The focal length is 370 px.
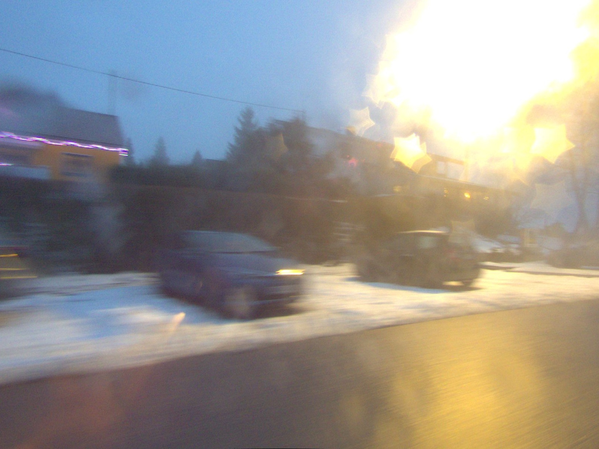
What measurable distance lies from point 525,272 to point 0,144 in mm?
26117

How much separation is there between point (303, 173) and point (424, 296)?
11.7 m

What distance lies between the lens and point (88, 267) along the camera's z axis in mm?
9150

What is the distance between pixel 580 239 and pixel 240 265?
27398 mm

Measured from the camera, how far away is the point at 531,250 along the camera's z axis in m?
21.0

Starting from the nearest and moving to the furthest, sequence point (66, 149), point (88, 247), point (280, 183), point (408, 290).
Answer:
point (408, 290)
point (88, 247)
point (280, 183)
point (66, 149)

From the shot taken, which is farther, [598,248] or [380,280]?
[598,248]

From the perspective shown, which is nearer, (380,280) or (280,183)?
(380,280)

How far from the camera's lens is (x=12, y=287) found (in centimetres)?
514

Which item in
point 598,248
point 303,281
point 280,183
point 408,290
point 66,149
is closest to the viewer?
point 303,281

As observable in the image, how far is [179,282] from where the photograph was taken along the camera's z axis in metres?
7.29

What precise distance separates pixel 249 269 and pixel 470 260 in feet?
20.8

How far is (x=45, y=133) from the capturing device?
805 inches

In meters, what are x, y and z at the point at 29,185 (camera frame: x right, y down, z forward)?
(-6.36, -0.88, 8.40)

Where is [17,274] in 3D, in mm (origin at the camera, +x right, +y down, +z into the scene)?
(-4167, 715, 5245)

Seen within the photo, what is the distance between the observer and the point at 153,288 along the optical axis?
8578 millimetres

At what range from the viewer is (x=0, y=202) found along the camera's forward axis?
798 cm

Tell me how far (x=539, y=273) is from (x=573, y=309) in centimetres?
695

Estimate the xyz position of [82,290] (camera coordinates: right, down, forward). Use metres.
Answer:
(-4.78, 1.40, 7.89)

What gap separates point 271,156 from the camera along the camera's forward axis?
18468 millimetres

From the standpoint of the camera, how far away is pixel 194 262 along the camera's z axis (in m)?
6.60

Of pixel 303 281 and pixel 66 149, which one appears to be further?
pixel 66 149

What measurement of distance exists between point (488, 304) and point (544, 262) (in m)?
14.5
